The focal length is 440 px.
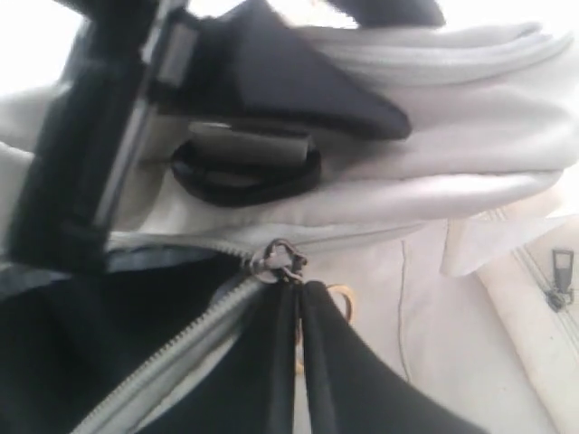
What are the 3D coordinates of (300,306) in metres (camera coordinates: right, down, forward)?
(0.003, 0.025, 0.102)

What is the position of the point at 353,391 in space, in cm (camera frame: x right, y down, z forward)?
(1.0, 3.0, 6.9)

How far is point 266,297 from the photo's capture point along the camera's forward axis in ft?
0.35

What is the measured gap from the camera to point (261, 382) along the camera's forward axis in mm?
73

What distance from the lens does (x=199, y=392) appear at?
2.77 inches

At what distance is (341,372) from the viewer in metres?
0.07

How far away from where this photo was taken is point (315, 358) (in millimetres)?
81

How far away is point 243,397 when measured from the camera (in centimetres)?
6.8

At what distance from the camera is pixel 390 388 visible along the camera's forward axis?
69 millimetres

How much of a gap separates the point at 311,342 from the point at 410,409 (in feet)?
0.09

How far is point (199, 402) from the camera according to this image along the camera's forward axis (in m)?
0.07

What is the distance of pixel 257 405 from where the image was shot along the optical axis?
6.6cm

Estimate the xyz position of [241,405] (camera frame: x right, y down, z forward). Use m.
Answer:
(-0.007, 0.030, 0.066)
